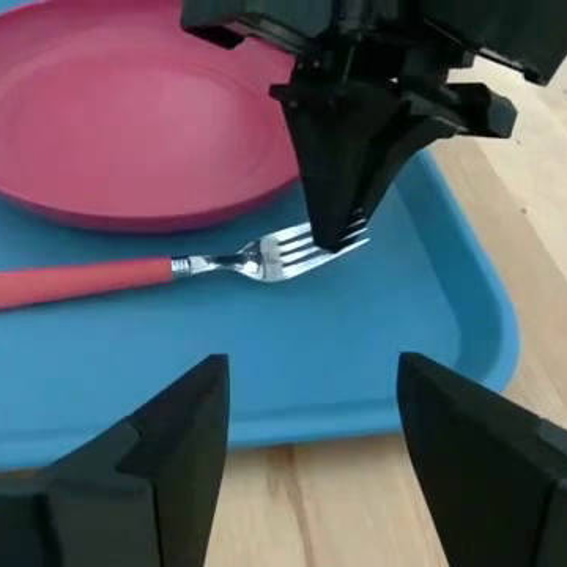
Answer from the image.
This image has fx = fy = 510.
[request] how far is the fork near (118,276) away from the gripper tips
Answer in millimeters.
[reply] 163
